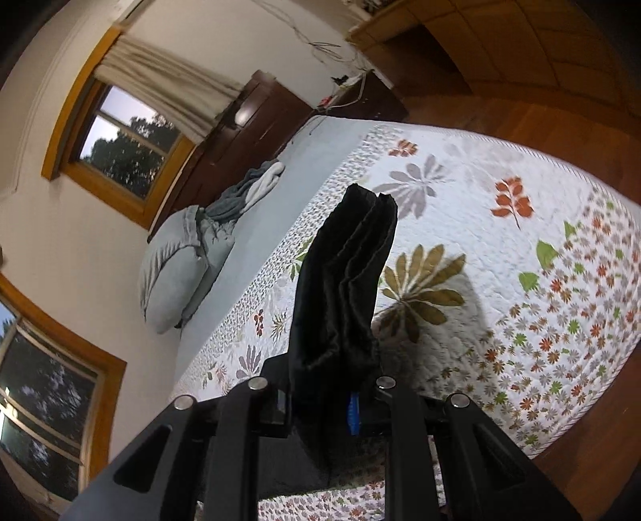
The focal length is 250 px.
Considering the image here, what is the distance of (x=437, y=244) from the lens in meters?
0.310

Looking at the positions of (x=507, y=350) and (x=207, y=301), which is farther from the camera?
(x=207, y=301)

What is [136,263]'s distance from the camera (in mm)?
2006

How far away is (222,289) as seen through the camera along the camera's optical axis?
3.769 ft

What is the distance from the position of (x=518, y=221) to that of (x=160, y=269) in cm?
159.2

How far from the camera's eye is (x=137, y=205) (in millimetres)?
1806

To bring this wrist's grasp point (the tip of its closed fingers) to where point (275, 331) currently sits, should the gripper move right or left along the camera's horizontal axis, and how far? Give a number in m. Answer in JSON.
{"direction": "left", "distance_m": 0.109}

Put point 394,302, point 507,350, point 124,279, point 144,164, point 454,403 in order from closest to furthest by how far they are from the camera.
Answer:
point 454,403 < point 507,350 < point 394,302 < point 144,164 < point 124,279

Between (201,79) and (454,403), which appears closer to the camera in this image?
(454,403)

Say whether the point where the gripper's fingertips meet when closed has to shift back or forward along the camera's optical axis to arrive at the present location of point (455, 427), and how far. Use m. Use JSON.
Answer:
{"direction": "back", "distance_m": 0.077}

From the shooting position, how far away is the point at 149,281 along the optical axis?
1.276 metres

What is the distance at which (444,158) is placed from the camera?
14.81 inches

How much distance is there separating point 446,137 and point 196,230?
1366 mm

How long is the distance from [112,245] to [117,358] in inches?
44.34

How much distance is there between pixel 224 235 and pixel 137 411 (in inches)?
57.99

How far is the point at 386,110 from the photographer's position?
1.499 metres

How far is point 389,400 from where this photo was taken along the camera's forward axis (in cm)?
6.9

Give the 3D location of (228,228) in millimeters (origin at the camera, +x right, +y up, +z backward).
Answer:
(-606, 287, -1530)

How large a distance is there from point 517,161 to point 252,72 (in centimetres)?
202.4

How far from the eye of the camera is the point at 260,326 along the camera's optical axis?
2.256 feet

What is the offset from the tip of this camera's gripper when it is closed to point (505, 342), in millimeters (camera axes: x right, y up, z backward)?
(187, -35, -60)

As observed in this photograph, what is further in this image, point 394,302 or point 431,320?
point 394,302

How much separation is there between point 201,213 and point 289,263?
1149 mm

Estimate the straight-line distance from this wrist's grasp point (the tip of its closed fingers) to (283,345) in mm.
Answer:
417

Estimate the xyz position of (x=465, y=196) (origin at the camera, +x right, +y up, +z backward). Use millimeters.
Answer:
(217, 113, -309)

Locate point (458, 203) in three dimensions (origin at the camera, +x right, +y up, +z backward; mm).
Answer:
(206, 102, -313)

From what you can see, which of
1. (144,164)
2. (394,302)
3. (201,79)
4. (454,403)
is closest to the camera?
(454,403)
